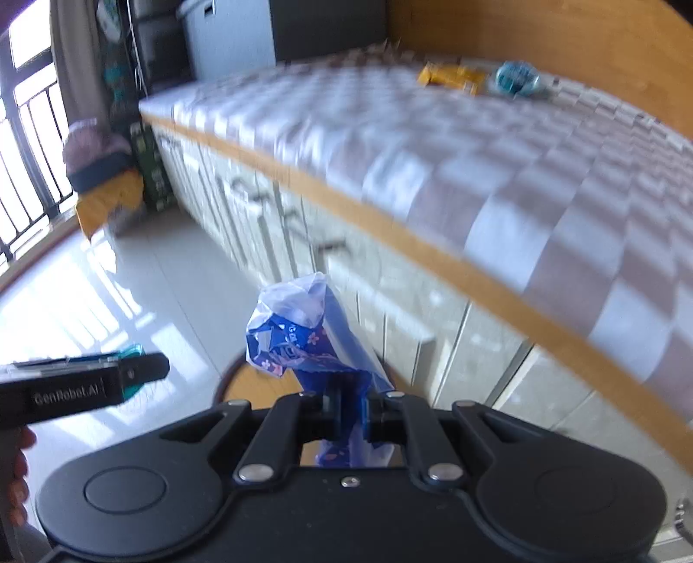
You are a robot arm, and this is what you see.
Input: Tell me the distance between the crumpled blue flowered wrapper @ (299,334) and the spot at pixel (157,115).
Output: ~0.886 m.
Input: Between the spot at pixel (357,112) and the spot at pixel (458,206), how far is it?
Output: ~0.183 m.
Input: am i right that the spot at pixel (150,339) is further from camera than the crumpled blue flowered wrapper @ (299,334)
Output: Yep.
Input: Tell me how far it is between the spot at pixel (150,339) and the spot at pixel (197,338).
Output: ~0.172 m.
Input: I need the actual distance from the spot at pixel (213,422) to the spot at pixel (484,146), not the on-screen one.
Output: ~0.246 m.
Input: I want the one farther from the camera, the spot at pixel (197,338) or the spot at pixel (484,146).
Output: The spot at pixel (197,338).
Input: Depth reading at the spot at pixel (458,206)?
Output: ~0.166 m.
